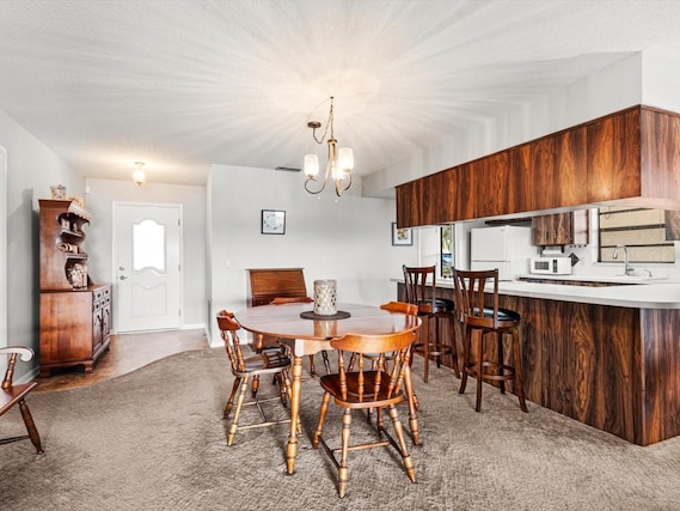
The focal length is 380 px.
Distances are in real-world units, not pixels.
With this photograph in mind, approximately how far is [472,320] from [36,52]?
333cm

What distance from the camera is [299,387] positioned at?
207 centimetres

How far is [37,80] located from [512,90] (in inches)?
135

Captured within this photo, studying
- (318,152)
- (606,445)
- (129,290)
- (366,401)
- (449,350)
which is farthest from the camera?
(129,290)

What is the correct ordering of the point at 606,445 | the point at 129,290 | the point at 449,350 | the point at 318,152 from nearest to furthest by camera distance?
the point at 606,445, the point at 449,350, the point at 318,152, the point at 129,290

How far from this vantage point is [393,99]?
9.86 ft

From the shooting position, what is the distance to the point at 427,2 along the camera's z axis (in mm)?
1868

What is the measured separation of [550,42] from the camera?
2251mm

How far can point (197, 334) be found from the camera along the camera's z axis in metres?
5.73

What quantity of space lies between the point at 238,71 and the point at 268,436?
2.38 metres

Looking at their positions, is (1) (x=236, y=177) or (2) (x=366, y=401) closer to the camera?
(2) (x=366, y=401)

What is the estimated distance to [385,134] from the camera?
3860 millimetres

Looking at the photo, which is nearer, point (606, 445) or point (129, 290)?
point (606, 445)

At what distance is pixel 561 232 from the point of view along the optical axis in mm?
5327

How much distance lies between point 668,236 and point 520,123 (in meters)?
2.32

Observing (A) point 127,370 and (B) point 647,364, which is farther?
(A) point 127,370

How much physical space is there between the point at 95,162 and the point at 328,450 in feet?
15.2

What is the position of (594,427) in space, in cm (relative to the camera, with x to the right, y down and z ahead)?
(169, 114, 256)

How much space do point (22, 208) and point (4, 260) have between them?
26.0 inches

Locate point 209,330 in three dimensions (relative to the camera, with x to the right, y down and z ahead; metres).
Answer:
(-1.80, 1.03, 5.18)

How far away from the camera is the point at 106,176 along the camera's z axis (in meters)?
5.50

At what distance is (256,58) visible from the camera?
2.34m

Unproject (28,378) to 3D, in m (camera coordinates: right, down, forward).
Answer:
(-2.96, 1.16, 3.52)
